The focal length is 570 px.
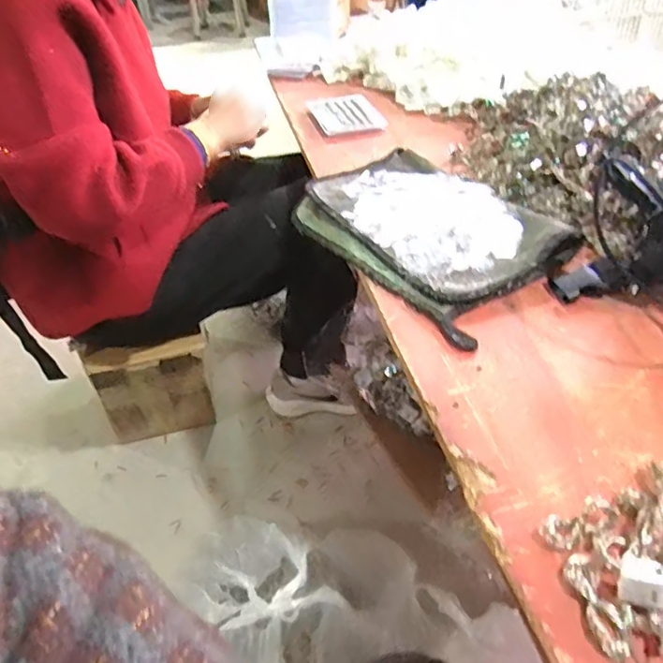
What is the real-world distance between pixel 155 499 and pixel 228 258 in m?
0.463

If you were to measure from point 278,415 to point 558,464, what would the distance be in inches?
30.38

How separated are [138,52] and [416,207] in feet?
1.607

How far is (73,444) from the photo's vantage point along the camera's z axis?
114.3cm

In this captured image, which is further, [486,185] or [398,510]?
[398,510]

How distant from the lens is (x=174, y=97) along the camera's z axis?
0.981m

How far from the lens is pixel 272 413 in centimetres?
111.7

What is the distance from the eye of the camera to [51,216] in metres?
0.697

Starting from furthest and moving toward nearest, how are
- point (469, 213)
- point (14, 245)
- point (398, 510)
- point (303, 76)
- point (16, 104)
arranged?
point (303, 76) → point (398, 510) → point (14, 245) → point (16, 104) → point (469, 213)

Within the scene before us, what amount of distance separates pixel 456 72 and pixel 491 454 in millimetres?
743

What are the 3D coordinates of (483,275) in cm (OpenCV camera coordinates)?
(14.3, -5.2, 53.5)

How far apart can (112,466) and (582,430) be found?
922 millimetres

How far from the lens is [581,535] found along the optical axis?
1.106ft

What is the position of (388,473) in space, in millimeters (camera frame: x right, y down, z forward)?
(102, 255, 1026)

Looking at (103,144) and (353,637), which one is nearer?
(353,637)

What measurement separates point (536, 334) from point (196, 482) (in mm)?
747

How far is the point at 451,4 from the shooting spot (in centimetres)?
101.6

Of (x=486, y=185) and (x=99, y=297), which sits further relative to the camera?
(x=99, y=297)

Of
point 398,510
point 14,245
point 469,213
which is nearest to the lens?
point 469,213

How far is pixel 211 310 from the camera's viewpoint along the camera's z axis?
0.918 m

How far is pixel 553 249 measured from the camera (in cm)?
54.5

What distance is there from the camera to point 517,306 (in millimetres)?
518

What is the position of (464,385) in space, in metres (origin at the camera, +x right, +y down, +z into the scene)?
(0.103, 0.042, 0.443)
